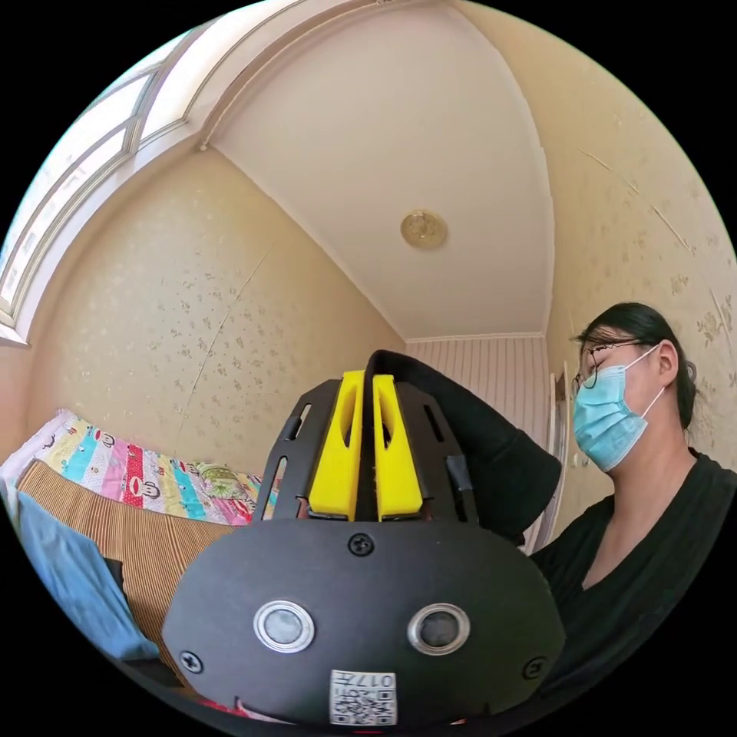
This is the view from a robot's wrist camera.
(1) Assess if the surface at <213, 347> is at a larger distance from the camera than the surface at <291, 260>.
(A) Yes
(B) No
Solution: (B)
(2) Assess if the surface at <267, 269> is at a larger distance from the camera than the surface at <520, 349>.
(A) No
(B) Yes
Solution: (A)
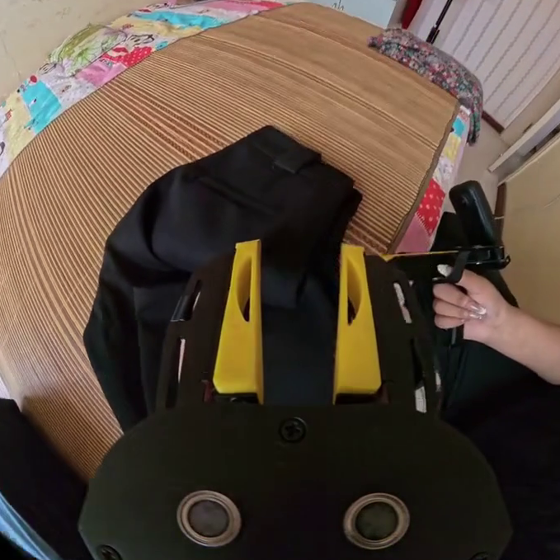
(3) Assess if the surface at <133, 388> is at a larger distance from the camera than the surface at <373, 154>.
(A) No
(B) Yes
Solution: (A)
